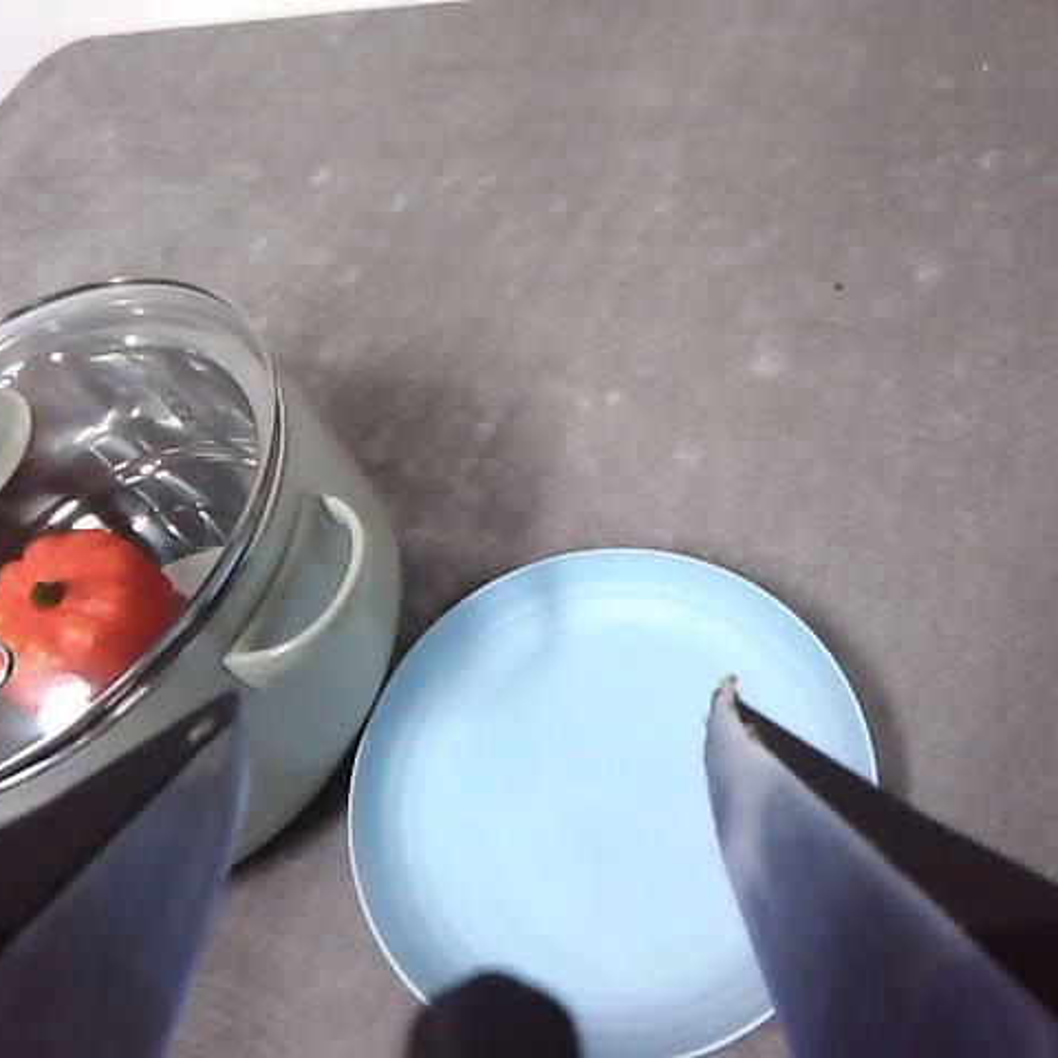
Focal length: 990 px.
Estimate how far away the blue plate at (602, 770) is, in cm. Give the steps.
Actual size ≈ 17.4 cm
Opposite edges: (520, 977), (707, 563)
Size in pixels = √((707 - 520)² + (977 - 563)²) = 454 px
Distance from the camera = focal length · actual size / size in pixels = 990 · 17.4 / 454 = 37.9 cm
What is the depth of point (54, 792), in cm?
32.6
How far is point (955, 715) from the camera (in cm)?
36.7
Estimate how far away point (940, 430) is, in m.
0.432
